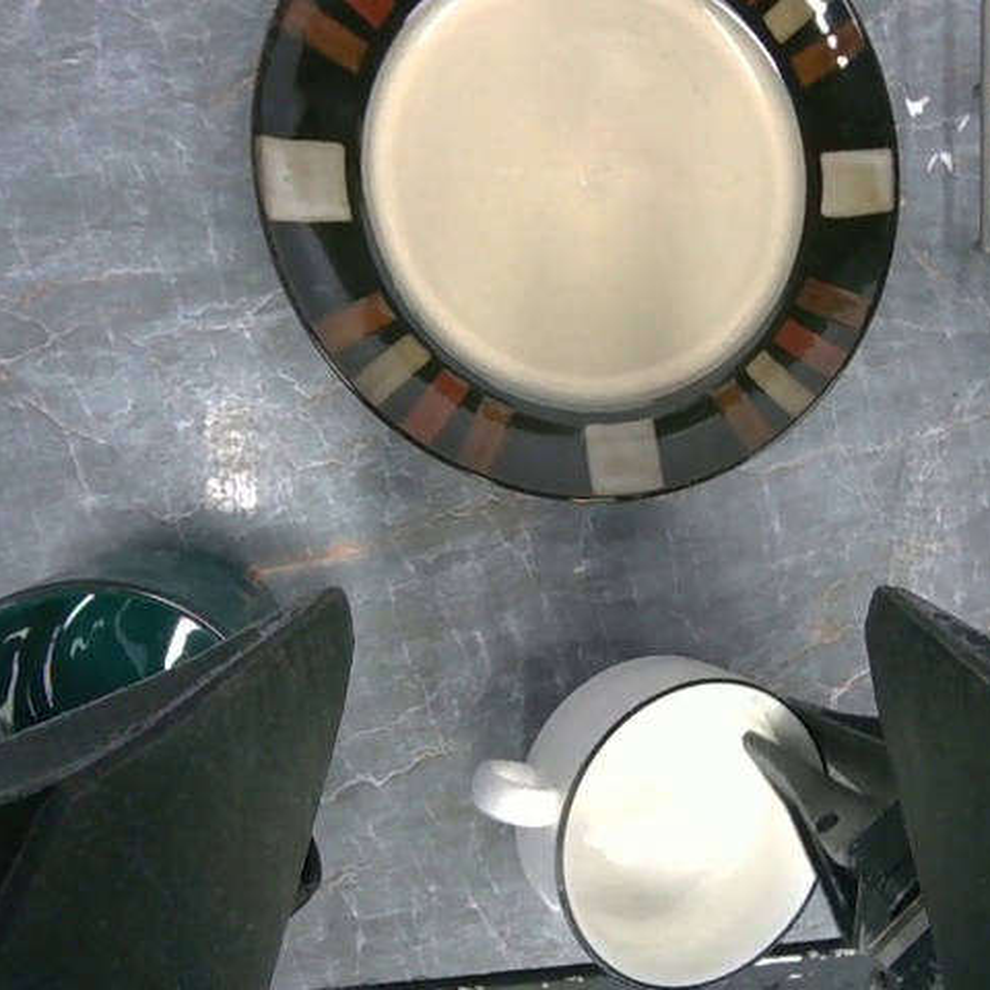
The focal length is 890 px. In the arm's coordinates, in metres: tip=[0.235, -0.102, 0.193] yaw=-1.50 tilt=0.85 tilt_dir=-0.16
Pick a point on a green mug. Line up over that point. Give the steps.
Green mug: at (81, 634)
Spot straight below the gripper: (490, 520)
Gap right in the image ≈ -0.130 m
Gap up in the image ≈ -0.030 m
Image right, in the arm's axes = (cos(yaw), sin(yaw)) = (cos(-1.50), sin(-1.50)) = (0.071, -0.997)
Image up, in the arm's axes = (-sin(yaw), cos(yaw)) = (0.997, 0.071)
Move = gap right × image right + gap up × image up = -0.130 × (0.071, -0.997) + (-0.030) × (0.997, 0.071) = (-0.039, 0.127) m
Goal = tip + move = (0.235, -0.102) + (-0.039, 0.127) = (0.196, 0.025) m
Length of the move = √((-0.039)² + 0.127²) = 0.133 m
Lined up before moving (within 0.02 m)? 0.133 ≥ 0.02, so no
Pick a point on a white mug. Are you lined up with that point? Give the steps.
White mug: at (663, 854)
Spot straight below the gripper: (490, 520)
Gap right in the image ≈ 0.061 m
Gap up in the image ≈ -0.128 m
Image right, in the arm's axes = (cos(yaw), sin(yaw)) = (cos(-1.50), sin(-1.50)) = (0.071, -0.997)
Image up, in the arm's axes = (-sin(yaw), cos(yaw)) = (0.997, 0.071)
Move = gap right × image right + gap up × image up = 0.061 × (0.071, -0.997) + (-0.128) × (0.997, 0.071) = (-0.123, -0.070) m
Goal = tip + move = (0.235, -0.102) + (-0.123, -0.070) = (0.112, -0.172) m
Length of the move = √((-0.123)² + (-0.070)²) = 0.142 m
Lined up (within 0.02 m)? 0.142 ≥ 0.02, so no
